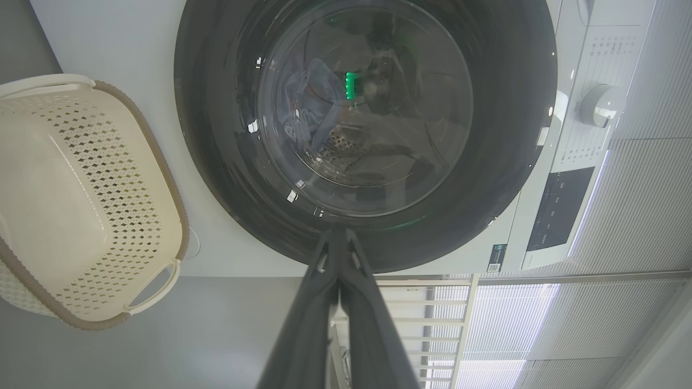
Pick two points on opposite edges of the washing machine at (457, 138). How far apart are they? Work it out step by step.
Actual size ~ 64.9 cm
Edges: (184, 138), (609, 138)
Apparent size = 609 - 184 = 425 px
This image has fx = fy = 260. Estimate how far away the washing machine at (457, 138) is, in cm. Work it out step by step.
Depth = focal length * actual size / apparent size = 260 * 64.9 / 425 = 39.7 cm
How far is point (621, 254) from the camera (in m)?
0.696
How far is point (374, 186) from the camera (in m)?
0.452
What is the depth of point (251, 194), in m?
0.414
